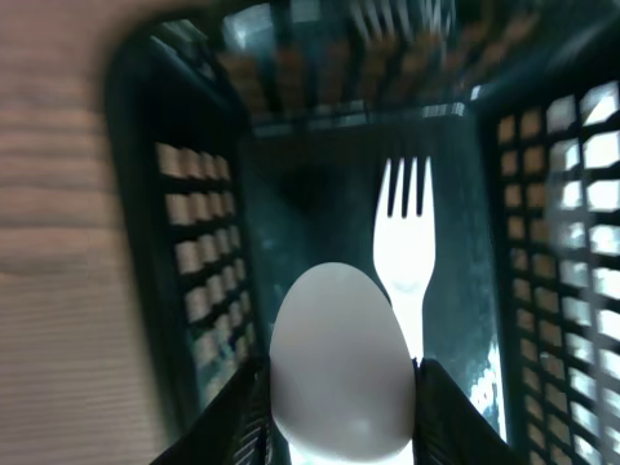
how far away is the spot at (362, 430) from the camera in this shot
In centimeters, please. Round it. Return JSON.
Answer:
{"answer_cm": 9}
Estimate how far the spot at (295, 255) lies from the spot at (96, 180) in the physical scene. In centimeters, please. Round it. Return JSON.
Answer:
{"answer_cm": 9}
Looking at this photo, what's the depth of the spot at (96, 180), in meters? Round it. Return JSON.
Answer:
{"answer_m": 0.18}
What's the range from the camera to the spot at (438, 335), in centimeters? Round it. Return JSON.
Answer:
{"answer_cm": 18}
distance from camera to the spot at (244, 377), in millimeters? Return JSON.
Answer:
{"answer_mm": 82}
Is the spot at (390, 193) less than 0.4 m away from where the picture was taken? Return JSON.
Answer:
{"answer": true}
